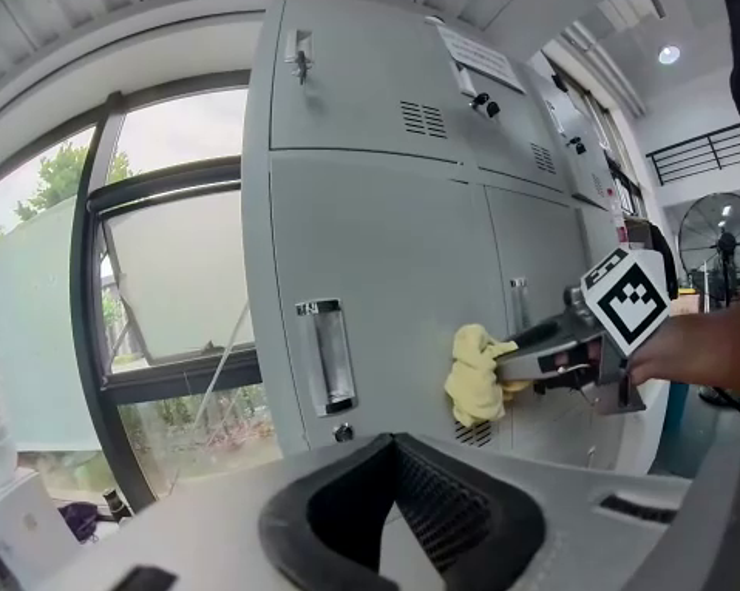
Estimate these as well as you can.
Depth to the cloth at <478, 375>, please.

~21.4 cm

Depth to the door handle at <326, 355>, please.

~21.7 cm

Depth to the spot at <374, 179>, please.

~26.5 cm

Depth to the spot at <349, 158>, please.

~26.1 cm

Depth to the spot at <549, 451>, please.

~31.4 cm

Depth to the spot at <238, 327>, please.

~59.3 cm

